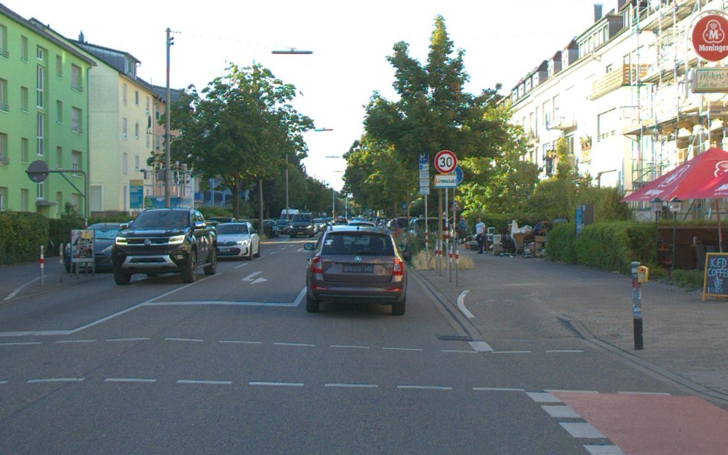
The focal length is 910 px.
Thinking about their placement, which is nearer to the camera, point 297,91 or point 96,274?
point 96,274

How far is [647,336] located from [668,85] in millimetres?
26984

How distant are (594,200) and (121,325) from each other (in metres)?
21.9

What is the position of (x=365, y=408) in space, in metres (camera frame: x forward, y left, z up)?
(7.58, -0.01, -1.43)

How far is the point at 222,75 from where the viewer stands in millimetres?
56409

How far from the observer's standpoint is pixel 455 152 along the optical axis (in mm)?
28324

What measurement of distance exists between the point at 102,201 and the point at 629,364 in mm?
66616

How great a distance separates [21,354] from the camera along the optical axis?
10545 mm

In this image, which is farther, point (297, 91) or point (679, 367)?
point (297, 91)

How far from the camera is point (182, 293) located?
19.1m

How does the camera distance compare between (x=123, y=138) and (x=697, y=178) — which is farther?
(x=123, y=138)

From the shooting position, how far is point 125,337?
11639mm

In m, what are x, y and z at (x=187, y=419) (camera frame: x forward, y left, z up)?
(7.12, 1.38, -1.42)

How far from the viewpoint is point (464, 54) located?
91.3 ft

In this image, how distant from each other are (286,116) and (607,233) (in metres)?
33.9

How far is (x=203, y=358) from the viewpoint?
10.00 metres

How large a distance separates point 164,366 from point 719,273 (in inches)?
432

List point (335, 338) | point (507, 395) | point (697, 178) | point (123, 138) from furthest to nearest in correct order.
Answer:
point (123, 138) > point (697, 178) > point (335, 338) > point (507, 395)

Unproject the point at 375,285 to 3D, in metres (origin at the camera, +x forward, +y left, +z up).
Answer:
(14.47, -0.19, -0.88)

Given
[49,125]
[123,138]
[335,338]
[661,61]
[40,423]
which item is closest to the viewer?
[40,423]

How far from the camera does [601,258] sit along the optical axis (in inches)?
992

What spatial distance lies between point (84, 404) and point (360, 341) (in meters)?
5.25

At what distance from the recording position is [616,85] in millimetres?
44142
